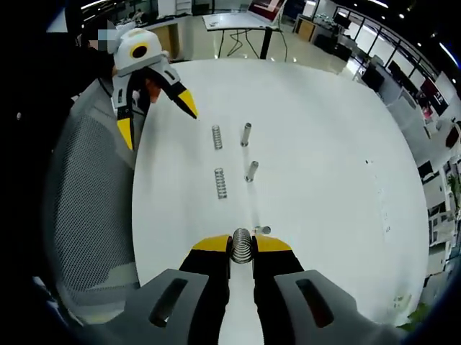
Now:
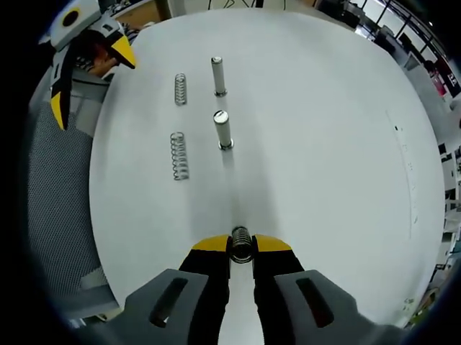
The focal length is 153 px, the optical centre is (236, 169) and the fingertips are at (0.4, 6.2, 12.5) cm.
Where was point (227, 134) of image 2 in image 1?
[254, 173]
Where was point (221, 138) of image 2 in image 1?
[248, 173]
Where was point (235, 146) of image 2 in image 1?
[255, 179]
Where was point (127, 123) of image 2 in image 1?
[171, 155]
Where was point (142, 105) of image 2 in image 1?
[185, 142]
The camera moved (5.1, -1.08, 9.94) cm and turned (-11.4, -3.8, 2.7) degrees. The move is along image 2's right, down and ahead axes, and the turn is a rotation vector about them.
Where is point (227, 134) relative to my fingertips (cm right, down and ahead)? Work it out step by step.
In image 1: (254, 173)
Lens distortion: small
With the camera's turn undone = (254, 173) rotated by (11.4, 3.8, -2.7) degrees = (264, 141)
Parallax in x = 264 - 227 = 37 px
Pixels from centre = 264 - 236 = 28 px
Depth = (focal length × move right - pixels from centre × move ahead) / parallax = (153 × 5.1 - 28 × 9.94) / 37 = (780.3 - 278.32) / 37 = 501.98 / 37 = 13.6 cm
Right of the camera = (x - centre x) × depth / focal length = (227 - 236) × 13.6 / 153 = -0.8 cm
Down from the camera = (y - centre y) × depth / focal length = (134 - 169) × 13.6 / 153 = -3.1 cm
Offset = (right, down, depth) - fingertips = (-0.8, -3.1, 13.6) - (0.4, 6.2, 12.5) = (-1.2, -9.3, 1.1) cm
Between the fingers? no
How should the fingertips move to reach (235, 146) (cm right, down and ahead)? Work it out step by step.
In image 1: (255, 179)
Lens distortion: small
With the camera's turn undone = (255, 179) rotated by (11.4, 3.8, -2.7) degrees = (265, 147)
Parallax in x = 265 - 235 = 30 px
Pixels from centre = 265 - 236 = 29 px
Depth = (focal length × move right - pixels from centre × move ahead) / parallax = (153 × 5.1 - 29 × 9.94) / 30 = (780.3 - 288.26) / 30 = 492.04 / 30 = 16.4 cm
Right of the camera = (x - centre x) × depth / focal length = (235 - 236) × 16.4 / 153 = -0.1 cm
Down from the camera = (y - centre y) × depth / focal length = (146 - 169) × 16.4 / 153 = -2.5 cm
Offset = (right, down, depth) - fingertips = (-0.1, -2.5, 16.4) - (0.4, 6.2, 12.5) = (-0.5, -8.7, 3.9) cm
Between the fingers? no
